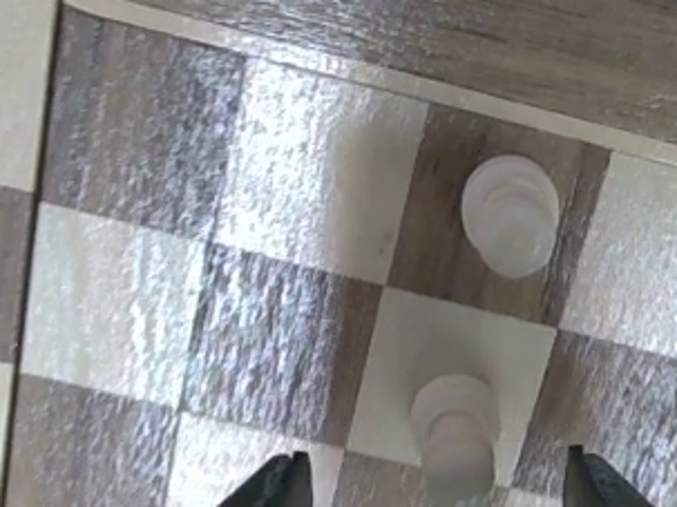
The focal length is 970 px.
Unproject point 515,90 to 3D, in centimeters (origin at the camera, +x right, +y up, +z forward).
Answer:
(2.8, 2.5, 15.2)

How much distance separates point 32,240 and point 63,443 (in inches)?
1.44

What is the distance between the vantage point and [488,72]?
0.152 metres

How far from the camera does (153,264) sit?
166 millimetres

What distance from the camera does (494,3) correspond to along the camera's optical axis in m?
0.150

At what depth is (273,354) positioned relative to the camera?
6.56 inches

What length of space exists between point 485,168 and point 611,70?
0.081 feet

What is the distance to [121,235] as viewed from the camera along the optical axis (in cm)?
16.5

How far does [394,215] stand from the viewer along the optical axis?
15.9 centimetres

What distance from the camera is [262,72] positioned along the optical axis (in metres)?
0.157

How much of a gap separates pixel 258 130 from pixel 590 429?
75 millimetres

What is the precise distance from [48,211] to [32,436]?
0.135 ft

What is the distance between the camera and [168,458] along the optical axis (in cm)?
17.3

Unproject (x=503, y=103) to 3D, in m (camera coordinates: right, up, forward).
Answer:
(0.026, 0.023, 0.153)

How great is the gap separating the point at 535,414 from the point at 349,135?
0.185ft

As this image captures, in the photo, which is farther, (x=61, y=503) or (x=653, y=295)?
(x=61, y=503)

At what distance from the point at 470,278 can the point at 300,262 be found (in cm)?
2.8

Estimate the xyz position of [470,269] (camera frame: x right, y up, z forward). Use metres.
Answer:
(0.022, -0.003, 0.159)

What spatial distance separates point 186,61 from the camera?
15.8 centimetres

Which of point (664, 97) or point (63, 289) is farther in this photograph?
point (63, 289)
